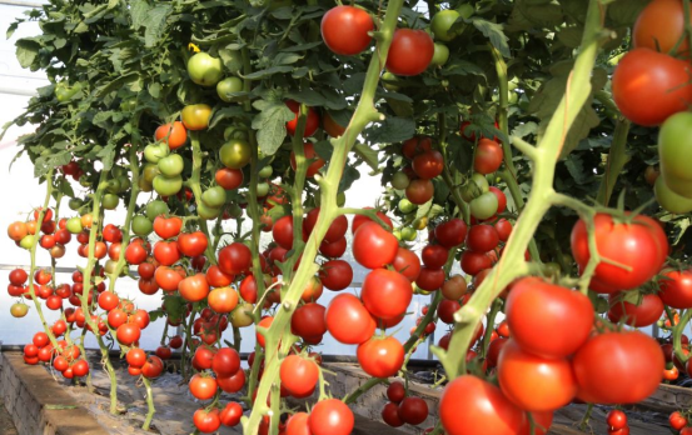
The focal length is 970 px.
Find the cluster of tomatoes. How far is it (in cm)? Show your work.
Position in the image: (58, 354)
Opposite edges: (31, 340), (88, 369)
Size in the image = √((88 − 31)² + (369 − 340)²) = 64 px
True size ≈ 19.1 cm
Distance = focal length × true size ÷ size in the image = 970 × 19.1 ÷ 64 = 289.5 cm
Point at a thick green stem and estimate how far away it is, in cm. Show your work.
Position in the image: (198, 193)
Opposite edges: (192, 131), (210, 263)
Size in the image = √((210 − 192)² + (263 − 131)²) = 133 px
True size ≈ 24.8 cm
Distance = focal length × true size ÷ size in the image = 970 × 24.8 ÷ 133 = 180.9 cm
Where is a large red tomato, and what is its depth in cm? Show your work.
Position in the image: (620, 250)
Opposite edges: (572, 235), (660, 263)
Size in the image = √((660 − 572)² + (263 − 235)²) = 92 px
True size ≈ 7.7 cm
Distance = focal length × true size ÷ size in the image = 970 × 7.7 ÷ 92 = 81.2 cm
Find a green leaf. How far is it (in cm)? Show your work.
Position in the image: (391, 130)
Opposite edges: (364, 135), (414, 125)
Size in the image = √((414 − 364)² + (135 − 125)²) = 51 px
True size ≈ 6.7 cm
Distance = focal length × true size ÷ size in the image = 970 × 6.7 ÷ 51 = 127.4 cm
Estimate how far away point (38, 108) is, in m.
2.757
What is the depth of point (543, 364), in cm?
80.9
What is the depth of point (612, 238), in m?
0.816
